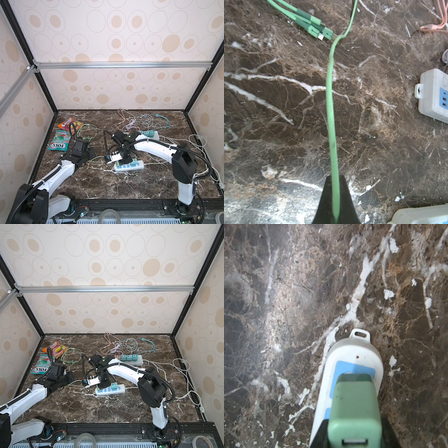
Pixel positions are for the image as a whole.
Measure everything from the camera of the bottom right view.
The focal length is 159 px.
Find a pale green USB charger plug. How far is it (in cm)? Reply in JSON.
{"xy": [354, 412], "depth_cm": 8.0}
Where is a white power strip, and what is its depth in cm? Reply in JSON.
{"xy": [351, 353], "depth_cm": 13.1}
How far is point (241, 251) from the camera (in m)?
0.142
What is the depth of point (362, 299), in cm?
15.1
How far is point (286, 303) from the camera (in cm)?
15.1
